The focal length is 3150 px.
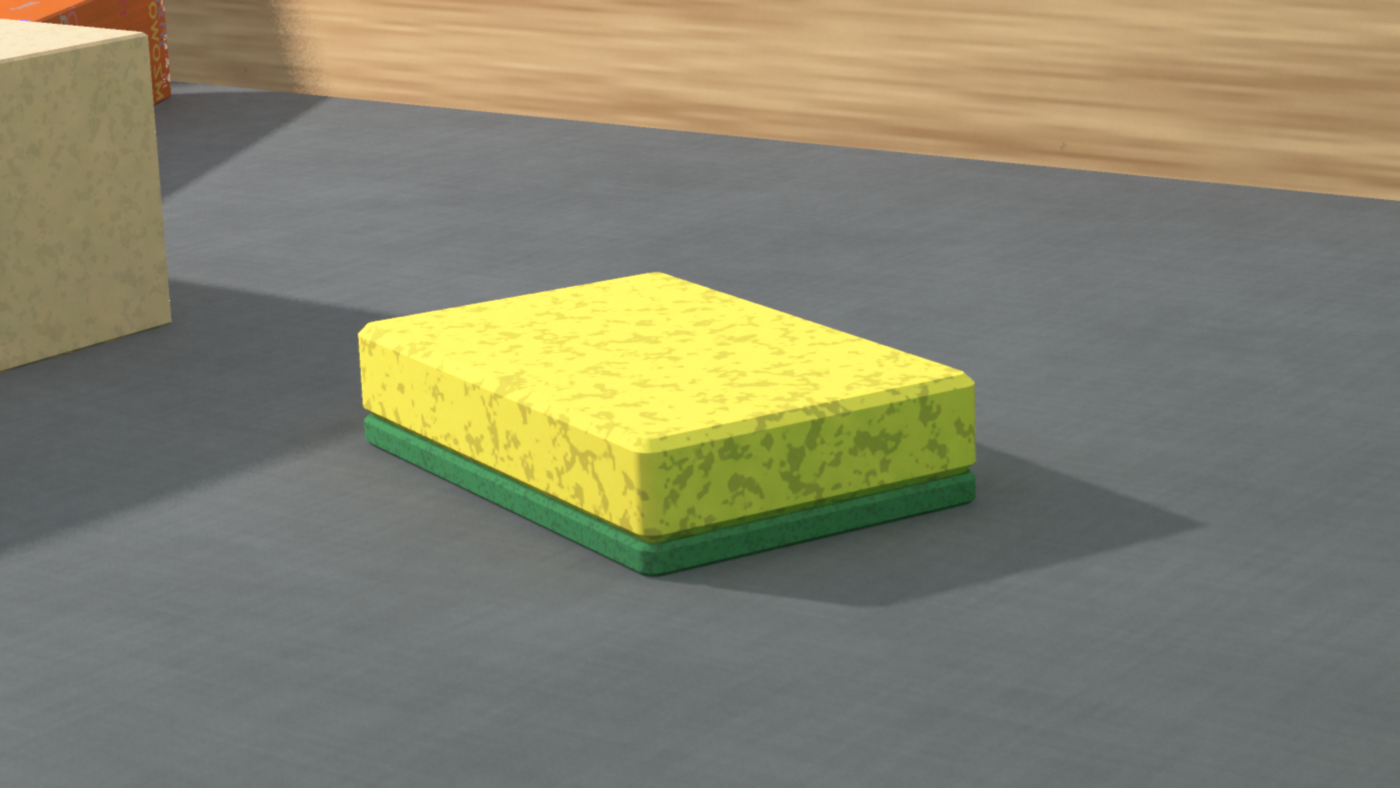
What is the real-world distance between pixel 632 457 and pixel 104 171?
0.226 m

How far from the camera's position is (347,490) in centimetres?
61.3

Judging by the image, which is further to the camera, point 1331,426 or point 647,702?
point 1331,426

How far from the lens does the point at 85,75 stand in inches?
28.29

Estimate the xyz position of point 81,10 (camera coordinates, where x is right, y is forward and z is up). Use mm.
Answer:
(-193, 983, 120)

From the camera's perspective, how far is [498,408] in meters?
0.590

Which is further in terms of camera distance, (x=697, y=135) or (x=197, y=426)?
(x=697, y=135)

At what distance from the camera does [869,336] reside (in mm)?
715

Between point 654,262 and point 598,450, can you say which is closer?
point 598,450

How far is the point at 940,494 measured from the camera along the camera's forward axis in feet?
1.917

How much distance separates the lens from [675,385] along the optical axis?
22.97 inches

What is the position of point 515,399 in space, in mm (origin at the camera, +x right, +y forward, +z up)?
(-34, 585, -1)

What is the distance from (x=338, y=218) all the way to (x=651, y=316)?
0.246 meters

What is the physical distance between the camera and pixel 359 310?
758 mm

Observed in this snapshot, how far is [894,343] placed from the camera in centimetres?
70.8

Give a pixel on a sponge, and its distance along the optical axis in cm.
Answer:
(669, 419), 56.1 cm

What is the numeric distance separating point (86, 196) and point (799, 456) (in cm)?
23.1

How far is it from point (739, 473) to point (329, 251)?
28.8 centimetres
